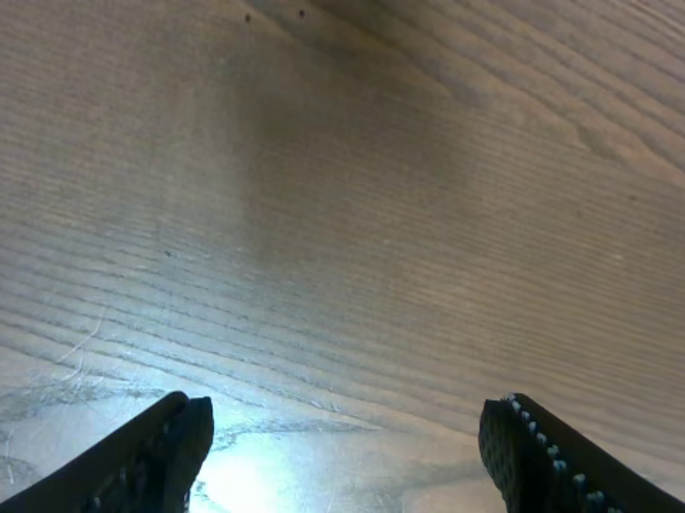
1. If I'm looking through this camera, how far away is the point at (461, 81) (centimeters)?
Close to 24.5 centimeters.
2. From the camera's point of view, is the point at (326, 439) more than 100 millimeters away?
Yes
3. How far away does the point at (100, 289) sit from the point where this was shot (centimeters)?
Somewhere near 21.5 centimeters.
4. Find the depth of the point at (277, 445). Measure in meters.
The depth is 0.237 meters.
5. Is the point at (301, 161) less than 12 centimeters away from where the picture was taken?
No
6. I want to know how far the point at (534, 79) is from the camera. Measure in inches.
10.0 inches or so.
